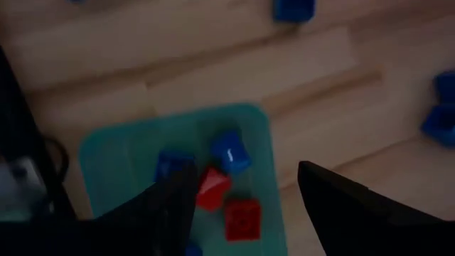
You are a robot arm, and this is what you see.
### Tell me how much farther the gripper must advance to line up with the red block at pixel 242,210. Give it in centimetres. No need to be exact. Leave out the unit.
8

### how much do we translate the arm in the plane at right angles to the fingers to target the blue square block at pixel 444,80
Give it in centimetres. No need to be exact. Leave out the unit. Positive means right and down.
+21, -2

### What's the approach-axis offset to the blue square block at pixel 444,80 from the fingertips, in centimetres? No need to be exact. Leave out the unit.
14

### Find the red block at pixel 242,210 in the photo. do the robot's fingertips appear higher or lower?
higher

